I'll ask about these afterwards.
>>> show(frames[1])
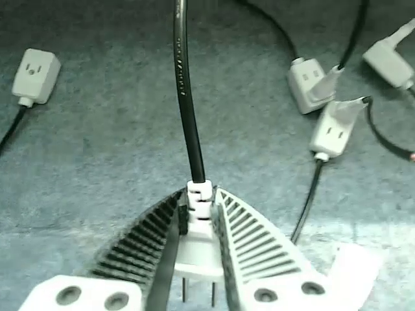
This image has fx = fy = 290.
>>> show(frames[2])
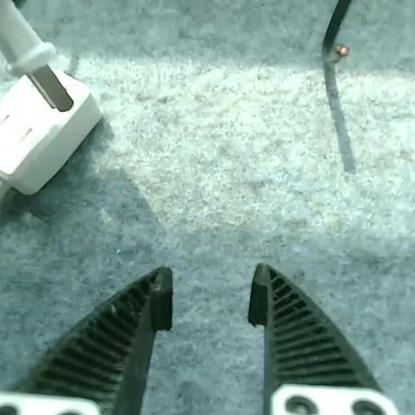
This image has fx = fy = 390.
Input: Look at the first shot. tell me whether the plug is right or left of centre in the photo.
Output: left
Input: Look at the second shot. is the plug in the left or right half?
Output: left
